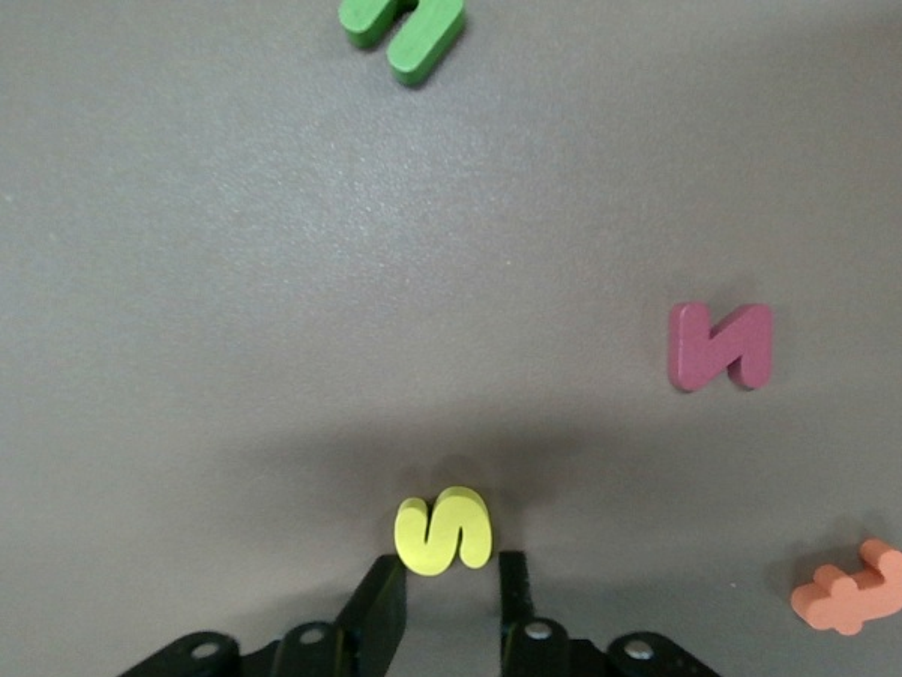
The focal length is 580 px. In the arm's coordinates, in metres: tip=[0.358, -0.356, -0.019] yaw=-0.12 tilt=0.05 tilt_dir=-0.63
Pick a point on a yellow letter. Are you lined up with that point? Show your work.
Yellow letter: pixel (425, 541)
Spot straight below the gripper: (448, 586)
Gap right in the image ≈ -0.005 m
Gap up in the image ≈ 0.019 m
Image right, in the arm's axes = (cos(yaw), sin(yaw)) = (cos(-0.12), sin(-0.12)) = (0.993, -0.120)
Image up, in the arm's axes = (-sin(yaw), cos(yaw)) = (0.120, 0.993)
Move = gap right · image right + gap up · image up = -0.005 · (0.993, -0.120) + 0.019 · (0.120, 0.993) = (-0.003, 0.019) m
Goal = tip + move = (0.358, -0.356) + (-0.003, 0.019) = (0.355, -0.337) m
Length of the move = √((-0.003)² + 0.019²) = 0.019 m
Lined up (within 0.02 m)? 0.019 < 0.02, so yes
